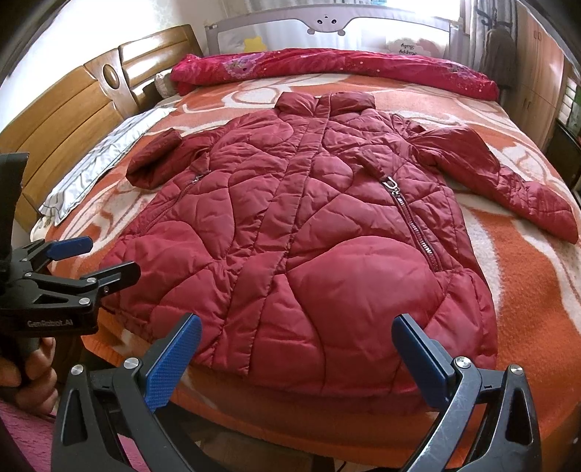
Question: Find the depth of the point at column 481, row 194.
Answer: ~0.292 m

Question: Find the distance between the point at column 214, row 263 and the point at column 419, row 106.
Answer: ~0.743 m

Question: does the point at column 322, row 65 exceed 1.8 m in distance from the camera
(Y/N)
Answer: N

Question: What's the z-distance of the point at column 189, row 113 from the camera?
Answer: ~0.765 m

Question: How far is the point at column 160, row 349 away from the point at column 240, row 327?
Answer: ~0.115 m

Question: What's the depth to the point at column 419, row 106?
Answer: ~0.556 m

Question: Compute the depth of the point at column 240, row 327 in camera coordinates.
Answer: ~0.186 m

Question: Are the camera and the point at column 160, row 349 separated by more than 0.042 m? (Y/N)
Answer: Y

